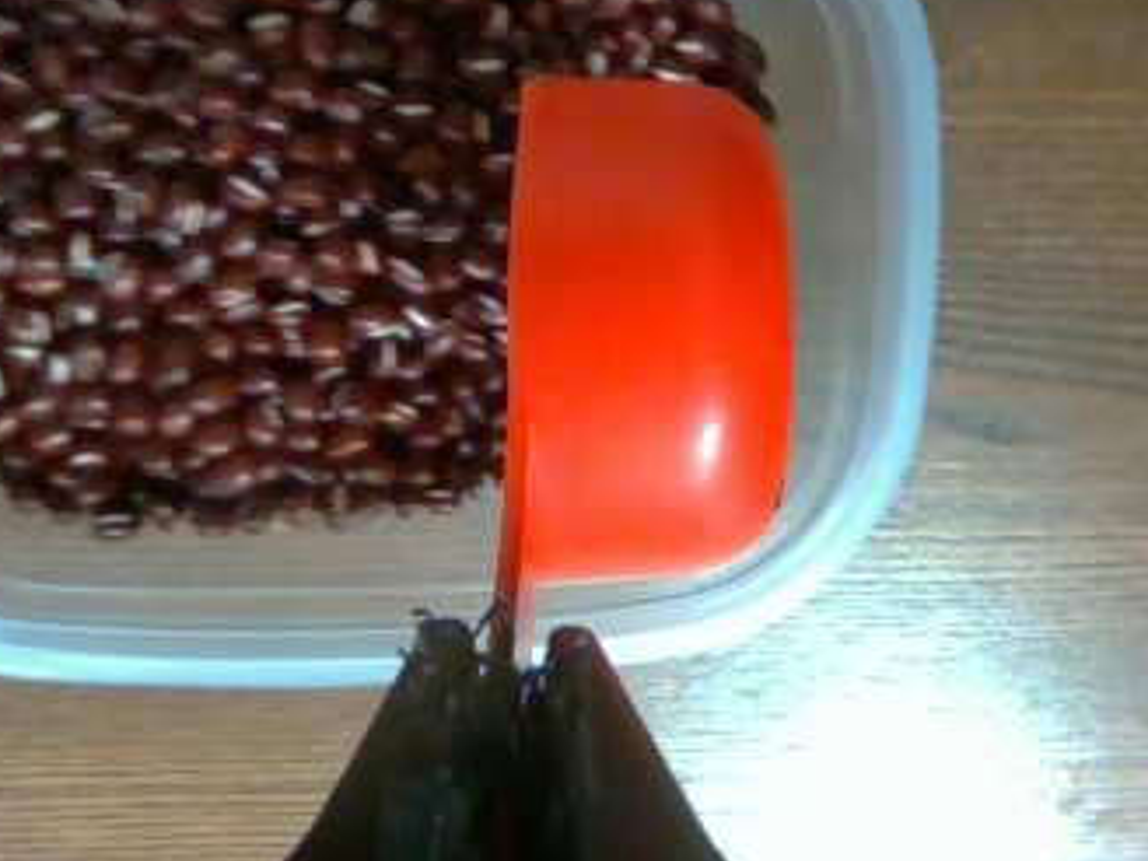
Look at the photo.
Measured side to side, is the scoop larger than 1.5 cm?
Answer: yes
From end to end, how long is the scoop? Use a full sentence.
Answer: Measured along its longest side, the scoop is about 5.5 cm.
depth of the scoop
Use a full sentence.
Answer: The scoop sits 11.8 cm from the camera.
